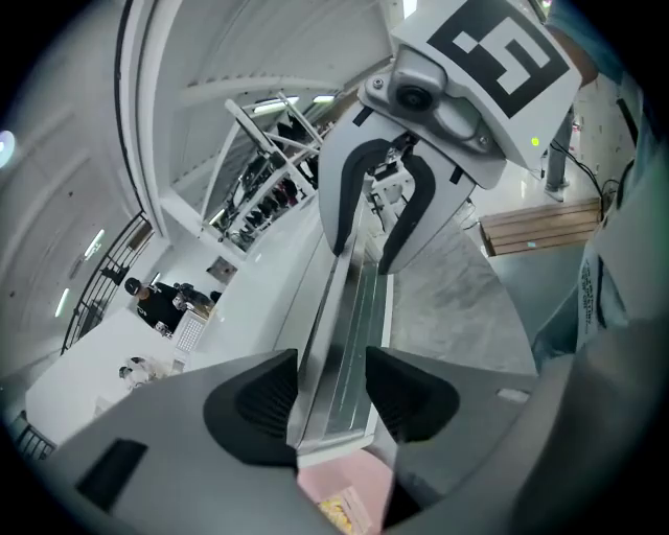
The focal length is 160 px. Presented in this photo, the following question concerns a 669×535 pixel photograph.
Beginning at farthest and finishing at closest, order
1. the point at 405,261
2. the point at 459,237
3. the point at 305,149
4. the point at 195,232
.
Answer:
the point at 195,232 → the point at 305,149 → the point at 459,237 → the point at 405,261

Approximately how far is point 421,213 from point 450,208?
0.019 metres

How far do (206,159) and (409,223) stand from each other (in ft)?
12.369

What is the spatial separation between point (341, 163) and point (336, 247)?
0.062m

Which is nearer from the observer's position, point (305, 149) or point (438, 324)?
point (438, 324)

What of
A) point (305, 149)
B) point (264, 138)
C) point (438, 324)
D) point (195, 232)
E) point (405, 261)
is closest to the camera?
point (405, 261)

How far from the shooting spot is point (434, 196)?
87 millimetres

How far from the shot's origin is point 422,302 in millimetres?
314

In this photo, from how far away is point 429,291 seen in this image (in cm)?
31.9

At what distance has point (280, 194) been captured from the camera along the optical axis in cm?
188.8

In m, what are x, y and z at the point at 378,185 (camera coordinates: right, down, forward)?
(0.490, -0.906, 1.551)

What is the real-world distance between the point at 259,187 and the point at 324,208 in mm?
1348

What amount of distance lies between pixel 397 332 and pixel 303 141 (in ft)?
5.362

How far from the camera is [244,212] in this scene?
1402 mm

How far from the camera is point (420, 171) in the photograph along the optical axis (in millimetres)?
85

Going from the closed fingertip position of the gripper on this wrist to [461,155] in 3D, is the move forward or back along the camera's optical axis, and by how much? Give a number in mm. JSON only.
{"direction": "back", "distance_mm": 43}

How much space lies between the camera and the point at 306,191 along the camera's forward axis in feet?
3.321

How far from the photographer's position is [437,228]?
0.096 m

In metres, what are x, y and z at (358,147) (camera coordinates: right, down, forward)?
(0.016, -0.077, 0.085)

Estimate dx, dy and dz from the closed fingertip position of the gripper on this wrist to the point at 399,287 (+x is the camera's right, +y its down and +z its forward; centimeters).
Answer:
(15.7, -0.8, 26.5)

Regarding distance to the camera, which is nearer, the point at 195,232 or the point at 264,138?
the point at 264,138

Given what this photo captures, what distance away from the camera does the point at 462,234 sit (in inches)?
13.21

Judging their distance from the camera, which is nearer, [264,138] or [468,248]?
[468,248]

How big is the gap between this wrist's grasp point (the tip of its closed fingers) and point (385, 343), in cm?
22.3

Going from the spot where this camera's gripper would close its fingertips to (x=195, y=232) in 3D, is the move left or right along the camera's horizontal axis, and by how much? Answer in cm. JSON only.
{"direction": "left", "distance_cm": 205.8}

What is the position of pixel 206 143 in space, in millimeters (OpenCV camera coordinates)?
(-2071, -2062, 1751)

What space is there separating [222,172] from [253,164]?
13.59 inches
